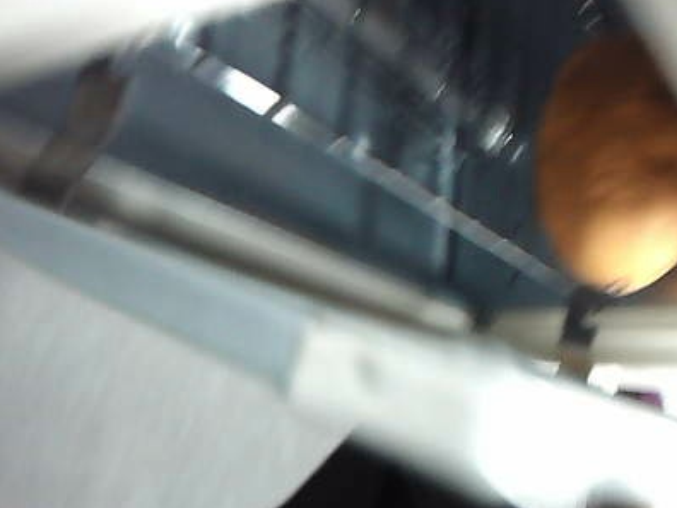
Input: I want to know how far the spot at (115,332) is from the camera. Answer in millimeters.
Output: 262 millimetres
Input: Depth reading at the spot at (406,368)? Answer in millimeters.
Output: 76 millimetres
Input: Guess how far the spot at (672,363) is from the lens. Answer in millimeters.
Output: 286 millimetres
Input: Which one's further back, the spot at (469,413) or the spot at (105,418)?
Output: the spot at (105,418)
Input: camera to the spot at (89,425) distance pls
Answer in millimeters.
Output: 252 millimetres
